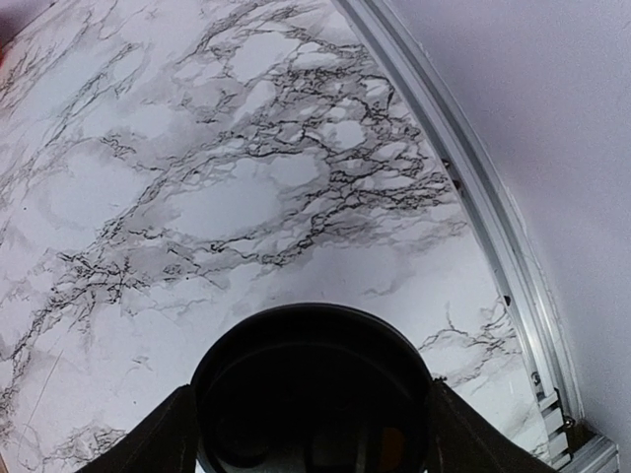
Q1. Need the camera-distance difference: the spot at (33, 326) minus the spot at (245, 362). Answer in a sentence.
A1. Depth-wise, the spot at (33, 326) exceeds the spot at (245, 362) by 141 mm.

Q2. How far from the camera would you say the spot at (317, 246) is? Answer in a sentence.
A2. Relative to the camera, the spot at (317, 246) sits at a depth of 219 mm.

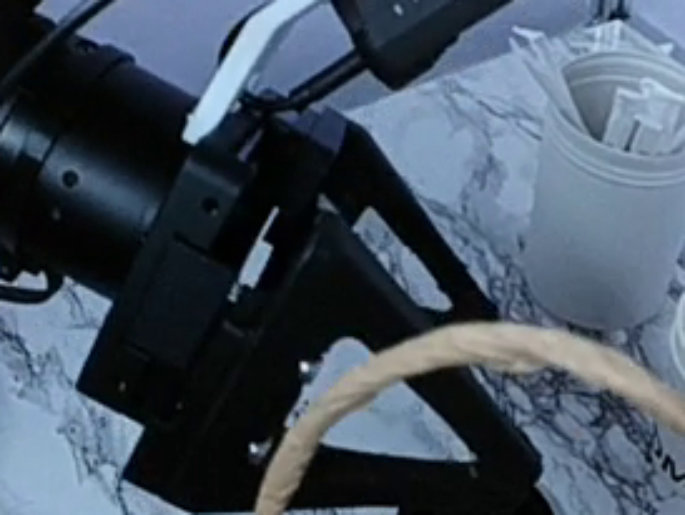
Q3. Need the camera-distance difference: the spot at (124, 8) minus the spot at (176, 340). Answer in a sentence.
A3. Depth-wise, the spot at (124, 8) exceeds the spot at (176, 340) by 460 mm.

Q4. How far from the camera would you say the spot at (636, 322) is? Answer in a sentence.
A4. Relative to the camera, the spot at (636, 322) sits at a depth of 562 mm.

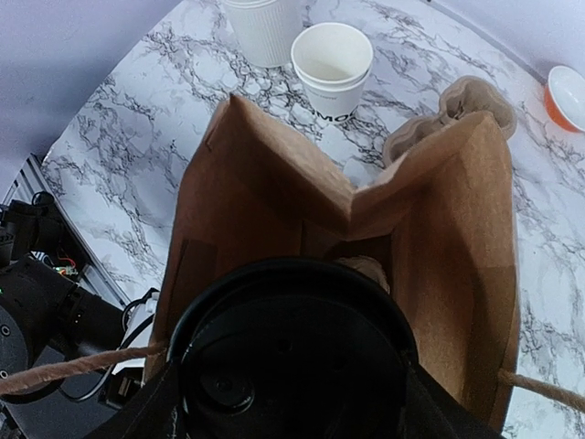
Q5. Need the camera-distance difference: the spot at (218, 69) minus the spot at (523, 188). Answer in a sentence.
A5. Depth-wise, the spot at (218, 69) exceeds the spot at (523, 188) by 106 mm.

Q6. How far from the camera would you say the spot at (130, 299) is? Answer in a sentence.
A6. Relative to the camera, the spot at (130, 299) sits at a depth of 423 mm.

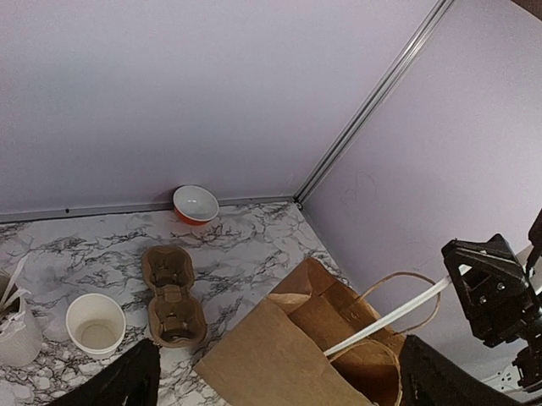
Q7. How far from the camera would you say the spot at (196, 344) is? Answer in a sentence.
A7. Relative to the camera, the spot at (196, 344) sits at a depth of 452 mm.

